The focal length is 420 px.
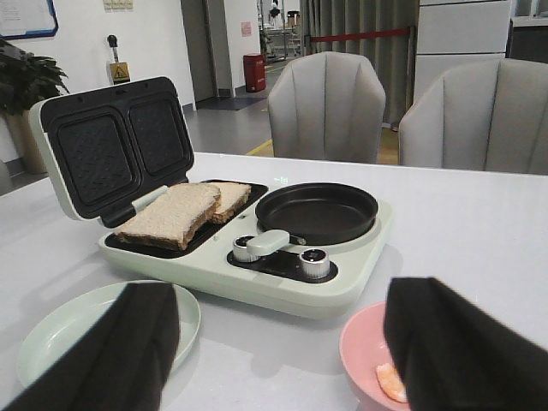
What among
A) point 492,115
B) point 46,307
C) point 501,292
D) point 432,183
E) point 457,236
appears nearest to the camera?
point 501,292

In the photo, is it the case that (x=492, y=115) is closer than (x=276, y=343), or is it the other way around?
(x=276, y=343)

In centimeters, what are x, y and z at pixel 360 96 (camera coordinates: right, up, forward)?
(36.2, 40.7, 173.3)

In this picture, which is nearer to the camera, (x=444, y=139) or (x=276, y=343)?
(x=276, y=343)

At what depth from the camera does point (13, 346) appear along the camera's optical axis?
476 mm

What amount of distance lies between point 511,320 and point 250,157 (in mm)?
702

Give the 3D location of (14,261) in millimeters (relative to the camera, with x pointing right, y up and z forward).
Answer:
(-394, -101, 652)

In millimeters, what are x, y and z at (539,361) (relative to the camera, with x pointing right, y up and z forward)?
(40, -25, 64)

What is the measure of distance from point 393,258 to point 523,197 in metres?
0.317

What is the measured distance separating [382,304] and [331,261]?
0.087 metres

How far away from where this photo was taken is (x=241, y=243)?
0.484 m

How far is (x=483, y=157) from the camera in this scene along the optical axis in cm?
126.0

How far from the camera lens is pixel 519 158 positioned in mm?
1190

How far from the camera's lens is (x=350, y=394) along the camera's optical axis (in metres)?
0.380

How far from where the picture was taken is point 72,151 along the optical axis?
0.554 meters

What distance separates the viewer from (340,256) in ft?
1.580

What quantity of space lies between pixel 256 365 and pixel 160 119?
43.5 centimetres

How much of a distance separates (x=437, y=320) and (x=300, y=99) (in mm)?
1805

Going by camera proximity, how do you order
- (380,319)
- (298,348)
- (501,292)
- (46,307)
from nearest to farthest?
1. (380,319)
2. (298,348)
3. (501,292)
4. (46,307)

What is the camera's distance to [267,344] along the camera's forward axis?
44.5 centimetres

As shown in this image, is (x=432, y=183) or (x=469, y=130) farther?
(x=469, y=130)

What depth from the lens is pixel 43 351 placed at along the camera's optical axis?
45.0 cm

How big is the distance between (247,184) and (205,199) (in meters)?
0.122
